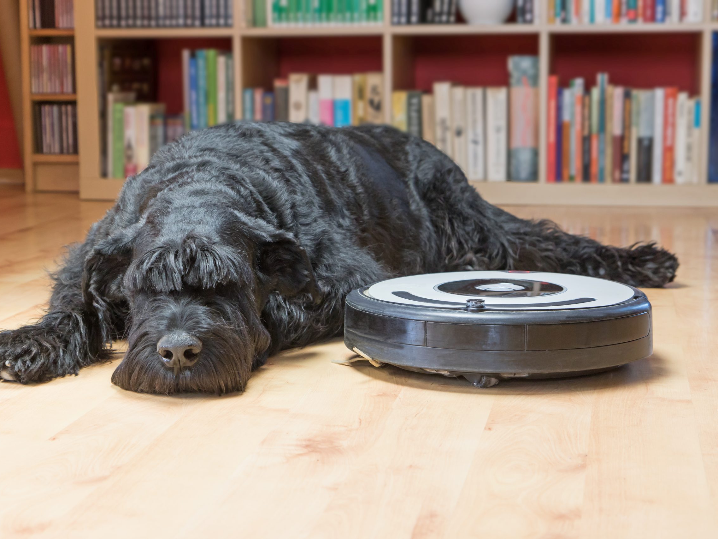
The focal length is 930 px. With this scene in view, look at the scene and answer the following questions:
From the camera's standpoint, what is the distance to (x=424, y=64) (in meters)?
4.96

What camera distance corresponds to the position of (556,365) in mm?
1619

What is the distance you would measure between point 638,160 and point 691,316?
230 cm

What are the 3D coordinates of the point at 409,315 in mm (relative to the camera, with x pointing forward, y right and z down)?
(1652, 89, 82)

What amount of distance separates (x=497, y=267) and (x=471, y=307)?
41.3 inches

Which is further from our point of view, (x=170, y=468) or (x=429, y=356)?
(x=429, y=356)

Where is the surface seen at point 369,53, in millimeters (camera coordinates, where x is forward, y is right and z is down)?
(4985, 55, -1159)

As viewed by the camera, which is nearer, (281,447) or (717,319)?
(281,447)

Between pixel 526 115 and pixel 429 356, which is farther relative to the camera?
pixel 526 115

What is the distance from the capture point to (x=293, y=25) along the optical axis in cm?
454

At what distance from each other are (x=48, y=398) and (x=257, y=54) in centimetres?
343

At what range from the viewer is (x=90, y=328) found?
190cm

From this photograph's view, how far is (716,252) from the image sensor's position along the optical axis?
10.3 ft

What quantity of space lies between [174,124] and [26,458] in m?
3.65

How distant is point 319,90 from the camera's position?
4.64 metres

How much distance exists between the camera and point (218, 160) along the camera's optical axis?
80.5 inches

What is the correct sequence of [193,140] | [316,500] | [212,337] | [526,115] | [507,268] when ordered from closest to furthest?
[316,500] < [212,337] < [193,140] < [507,268] < [526,115]

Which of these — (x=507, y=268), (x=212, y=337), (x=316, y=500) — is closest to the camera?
(x=316, y=500)

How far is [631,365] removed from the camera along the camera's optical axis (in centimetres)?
182

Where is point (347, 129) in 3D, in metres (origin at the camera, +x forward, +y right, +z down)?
(2.73, -0.03, -0.41)

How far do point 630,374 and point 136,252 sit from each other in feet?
3.14

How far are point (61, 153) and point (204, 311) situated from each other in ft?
12.0

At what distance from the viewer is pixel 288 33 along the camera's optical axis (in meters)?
4.53
